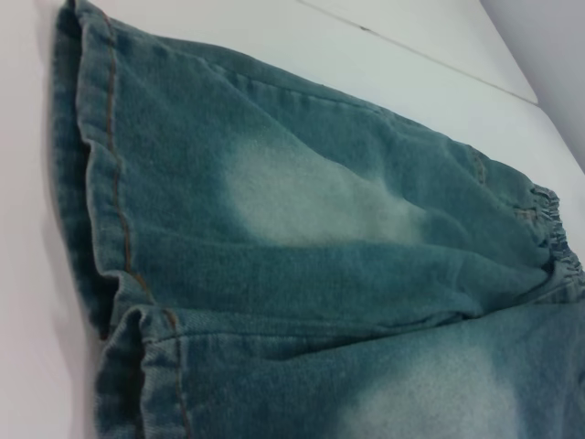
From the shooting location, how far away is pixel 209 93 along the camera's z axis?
0.316 meters

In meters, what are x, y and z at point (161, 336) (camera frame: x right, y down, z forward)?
(-0.047, 0.043, 0.211)

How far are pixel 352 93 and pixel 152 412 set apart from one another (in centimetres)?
32.4

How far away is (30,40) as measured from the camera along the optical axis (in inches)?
10.39

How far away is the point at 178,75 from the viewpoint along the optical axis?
1.001 feet

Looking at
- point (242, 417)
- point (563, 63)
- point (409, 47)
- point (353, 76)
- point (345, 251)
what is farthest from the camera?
point (563, 63)

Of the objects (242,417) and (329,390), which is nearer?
(242,417)

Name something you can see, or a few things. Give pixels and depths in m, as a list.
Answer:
- stitched hems [101,183]: 0.238 m

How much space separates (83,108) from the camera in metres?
0.255

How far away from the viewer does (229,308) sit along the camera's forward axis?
257mm

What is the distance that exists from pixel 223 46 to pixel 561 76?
28.44 inches

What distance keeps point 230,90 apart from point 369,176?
0.125 m

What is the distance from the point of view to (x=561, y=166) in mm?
775

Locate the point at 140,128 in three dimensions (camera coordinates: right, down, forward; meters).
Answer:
(-0.071, -0.046, 0.272)

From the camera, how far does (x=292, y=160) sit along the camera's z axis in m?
0.348

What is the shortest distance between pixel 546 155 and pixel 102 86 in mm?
653

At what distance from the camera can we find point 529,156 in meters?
0.700

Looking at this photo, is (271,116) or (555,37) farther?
(555,37)
